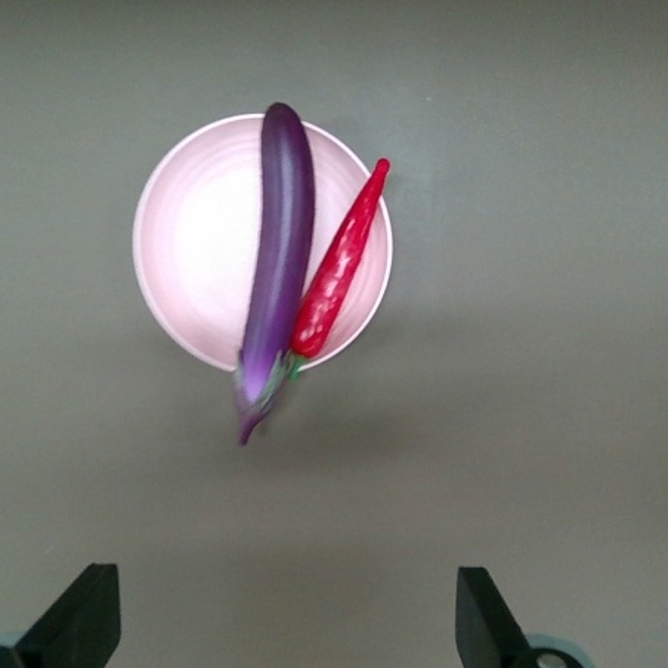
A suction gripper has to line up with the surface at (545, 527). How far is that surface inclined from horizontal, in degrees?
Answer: Approximately 0°.
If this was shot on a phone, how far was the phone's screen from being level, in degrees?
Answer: Approximately 8°.
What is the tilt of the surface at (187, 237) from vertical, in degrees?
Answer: Approximately 82°.
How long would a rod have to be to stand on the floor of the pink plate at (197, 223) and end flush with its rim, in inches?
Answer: Approximately 0.9 inches.
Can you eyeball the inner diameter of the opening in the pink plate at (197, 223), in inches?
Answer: Approximately 7.3 inches.
